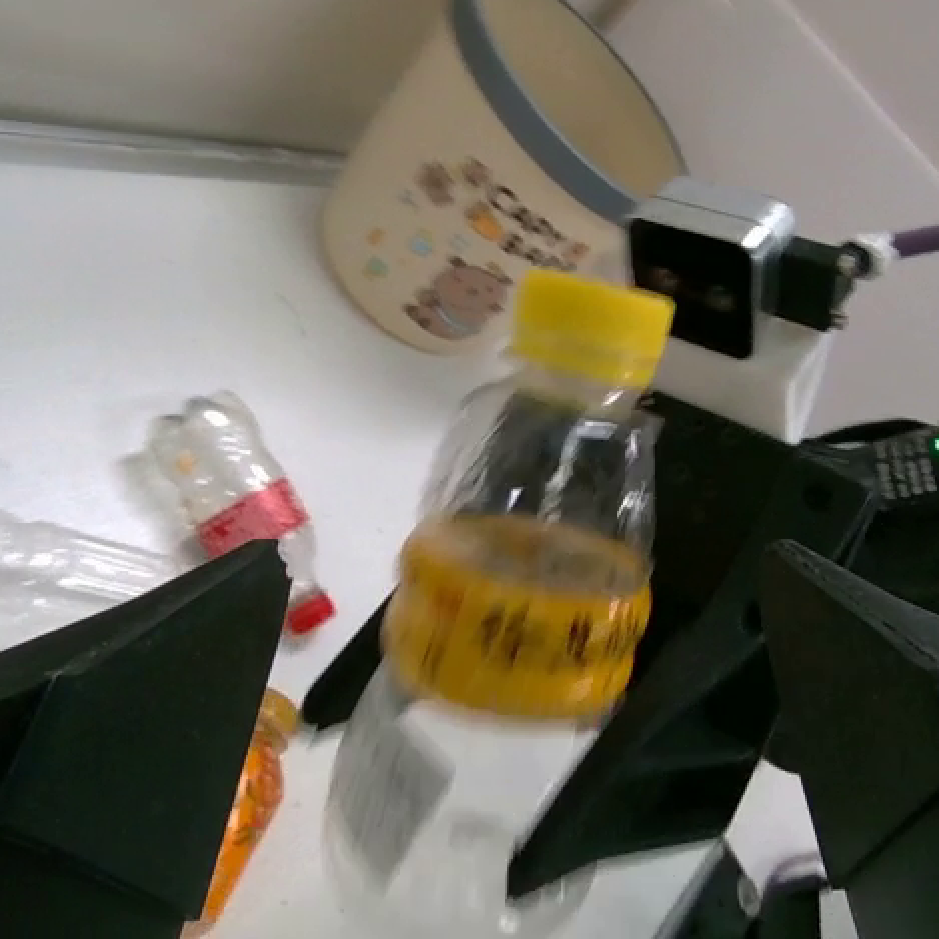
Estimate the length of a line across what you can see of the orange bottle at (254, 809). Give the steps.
True size ≈ 10.0 cm
Endpoints: (231, 894), (286, 697)
Apparent size = sqrt((286 - 231)^2 + (894 - 697)^2) = 205 px
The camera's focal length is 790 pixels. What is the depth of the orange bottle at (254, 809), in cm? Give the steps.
Depth = focal length * true size / apparent size = 790 * 10.0 / 205 = 38.5 cm
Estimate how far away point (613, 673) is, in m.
0.163
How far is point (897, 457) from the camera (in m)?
0.254
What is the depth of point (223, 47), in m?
0.594
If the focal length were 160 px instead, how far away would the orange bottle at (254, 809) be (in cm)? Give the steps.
Depth = focal length * true size / apparent size = 160 * 10.0 / 205 = 7.8 cm
